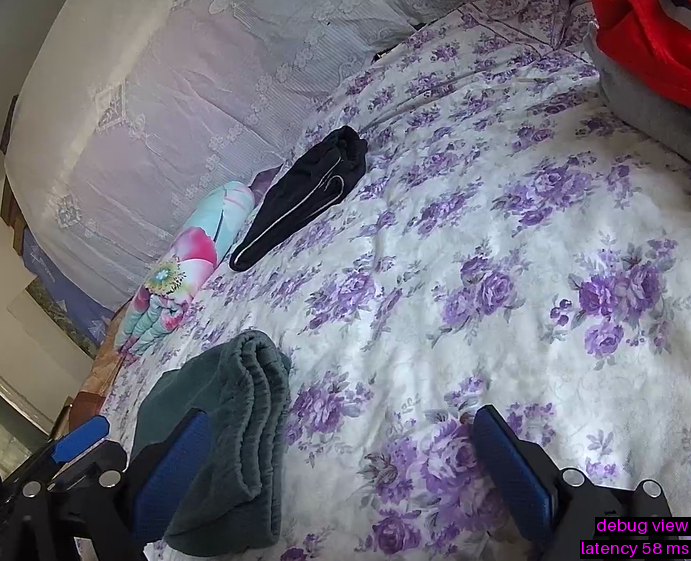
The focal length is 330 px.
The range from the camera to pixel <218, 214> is 72 centimetres.
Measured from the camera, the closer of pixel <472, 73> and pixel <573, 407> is pixel <573, 407>.
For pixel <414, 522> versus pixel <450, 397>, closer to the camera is pixel <414, 522>.
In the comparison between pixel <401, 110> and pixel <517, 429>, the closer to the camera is pixel <517, 429>.
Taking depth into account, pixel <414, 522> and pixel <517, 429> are 5 centimetres apart.
